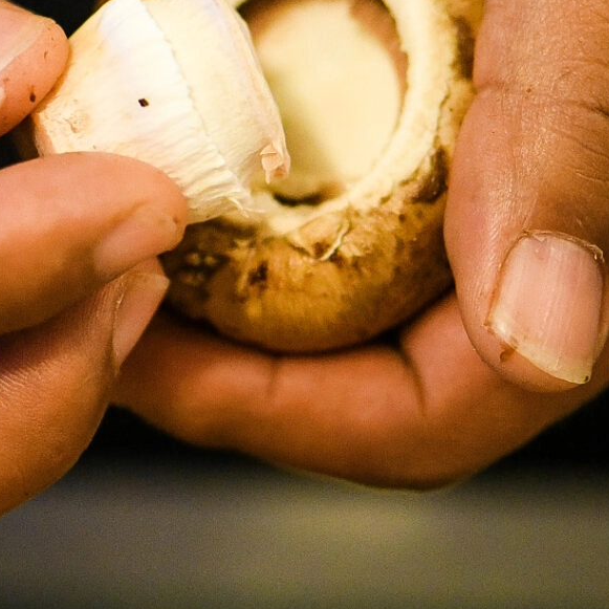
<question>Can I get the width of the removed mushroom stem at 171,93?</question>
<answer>about 0.019 m</answer>
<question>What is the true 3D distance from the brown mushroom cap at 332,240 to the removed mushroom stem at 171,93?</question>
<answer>about 0.028 m</answer>
